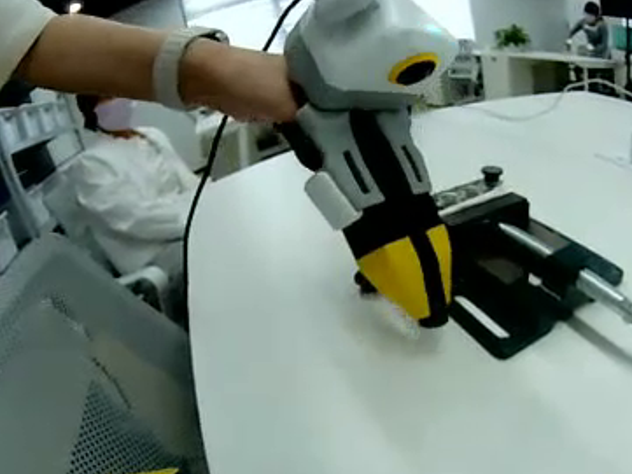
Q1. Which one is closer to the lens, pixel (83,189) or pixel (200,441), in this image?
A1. pixel (200,441)

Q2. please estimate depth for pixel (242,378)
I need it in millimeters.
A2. about 237 mm

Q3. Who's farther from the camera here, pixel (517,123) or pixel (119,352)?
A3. pixel (517,123)

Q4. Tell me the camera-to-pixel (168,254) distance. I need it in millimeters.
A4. about 986 mm

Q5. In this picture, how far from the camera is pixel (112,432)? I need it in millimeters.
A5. about 199 mm

